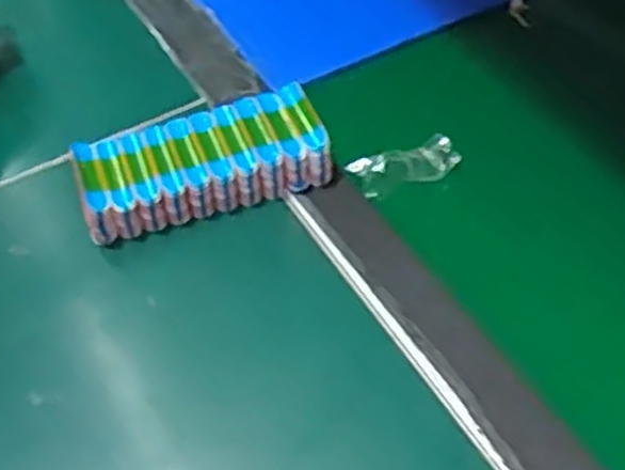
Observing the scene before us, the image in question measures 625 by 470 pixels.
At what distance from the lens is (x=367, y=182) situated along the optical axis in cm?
54.4

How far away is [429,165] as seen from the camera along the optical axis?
563mm

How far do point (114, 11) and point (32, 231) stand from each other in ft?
0.831

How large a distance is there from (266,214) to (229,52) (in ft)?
0.529

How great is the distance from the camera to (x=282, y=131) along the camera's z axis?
0.540 meters

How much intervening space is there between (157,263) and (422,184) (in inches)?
7.02

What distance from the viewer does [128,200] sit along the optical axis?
506 mm

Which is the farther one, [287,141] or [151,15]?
[151,15]

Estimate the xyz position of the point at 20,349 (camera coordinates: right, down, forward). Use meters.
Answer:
(-0.163, 0.064, 0.474)

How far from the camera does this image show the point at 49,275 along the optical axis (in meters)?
0.507

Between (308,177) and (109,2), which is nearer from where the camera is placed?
(308,177)

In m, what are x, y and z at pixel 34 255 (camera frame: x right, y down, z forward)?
(-0.169, 0.013, 0.515)

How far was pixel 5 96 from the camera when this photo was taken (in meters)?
0.613

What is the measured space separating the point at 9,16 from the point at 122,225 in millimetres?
238

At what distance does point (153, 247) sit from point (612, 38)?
0.444 metres

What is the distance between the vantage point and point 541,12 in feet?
2.244

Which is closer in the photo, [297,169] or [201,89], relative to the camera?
[297,169]

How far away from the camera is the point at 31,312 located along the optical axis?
19.28 inches

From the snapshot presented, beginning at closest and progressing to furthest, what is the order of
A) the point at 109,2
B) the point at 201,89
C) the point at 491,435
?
the point at 491,435, the point at 201,89, the point at 109,2

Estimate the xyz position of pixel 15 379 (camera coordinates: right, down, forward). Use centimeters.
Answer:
(-16.2, 7.9, 46.4)

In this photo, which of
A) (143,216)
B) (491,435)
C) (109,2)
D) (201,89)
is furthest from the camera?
(109,2)

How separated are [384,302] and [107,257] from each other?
0.564 ft

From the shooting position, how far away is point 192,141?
543mm
